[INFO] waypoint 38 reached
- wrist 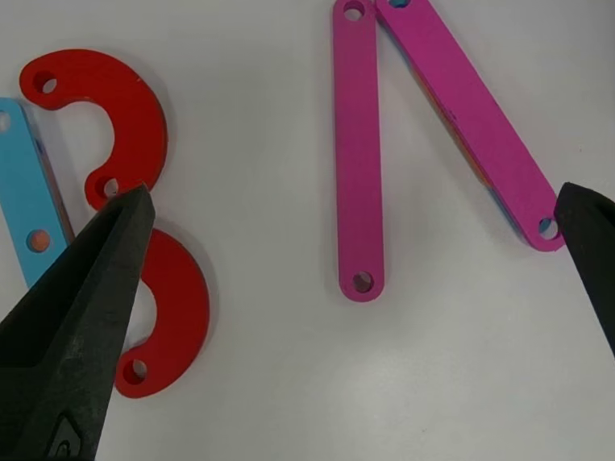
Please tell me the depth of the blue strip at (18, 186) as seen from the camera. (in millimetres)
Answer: 205 millimetres
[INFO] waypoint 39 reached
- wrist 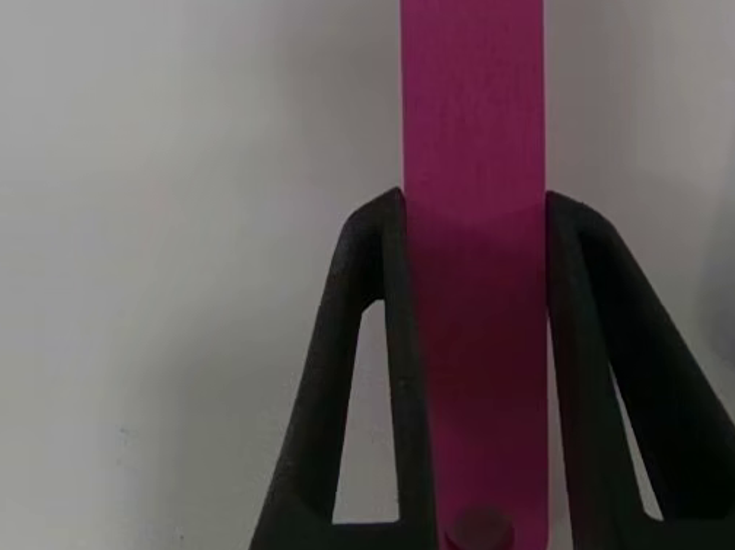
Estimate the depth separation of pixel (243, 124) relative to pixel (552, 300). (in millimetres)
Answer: 38 millimetres
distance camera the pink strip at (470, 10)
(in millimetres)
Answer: 110 millimetres
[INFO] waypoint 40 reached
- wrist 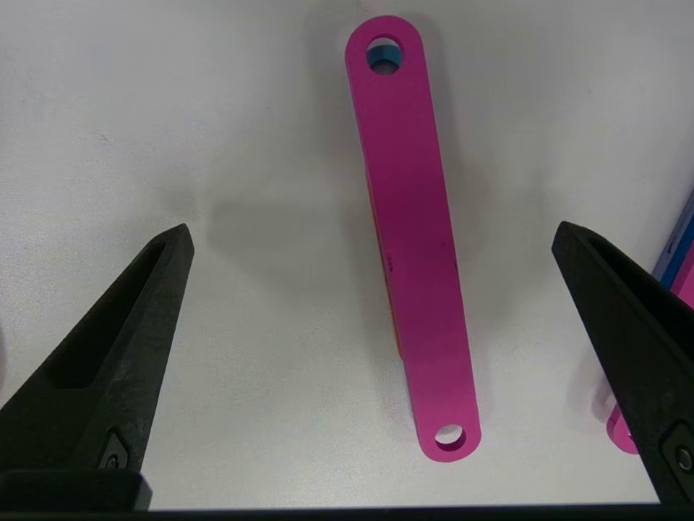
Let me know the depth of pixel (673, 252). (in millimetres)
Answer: 143 millimetres
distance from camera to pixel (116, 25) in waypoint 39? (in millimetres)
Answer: 156 millimetres
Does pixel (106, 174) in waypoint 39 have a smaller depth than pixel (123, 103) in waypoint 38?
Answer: yes
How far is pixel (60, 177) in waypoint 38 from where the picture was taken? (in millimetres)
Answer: 216 millimetres
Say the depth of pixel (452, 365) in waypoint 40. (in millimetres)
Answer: 137 millimetres
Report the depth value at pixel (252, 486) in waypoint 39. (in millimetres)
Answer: 139 millimetres
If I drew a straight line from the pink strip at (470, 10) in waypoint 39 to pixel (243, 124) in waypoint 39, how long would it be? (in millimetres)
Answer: 50 millimetres
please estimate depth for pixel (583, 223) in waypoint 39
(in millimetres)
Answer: 113 millimetres
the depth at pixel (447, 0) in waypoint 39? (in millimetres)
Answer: 110 millimetres
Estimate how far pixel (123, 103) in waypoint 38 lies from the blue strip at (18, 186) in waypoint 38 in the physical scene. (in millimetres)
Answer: 52 millimetres
